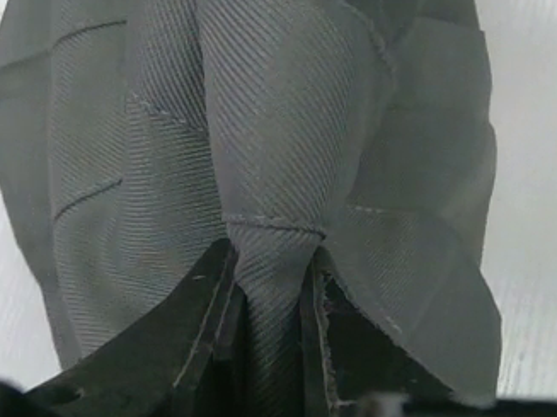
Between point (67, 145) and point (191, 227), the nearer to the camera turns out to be point (191, 227).
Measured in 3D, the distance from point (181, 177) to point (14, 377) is 0.239 m.
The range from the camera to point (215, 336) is 0.095 m.
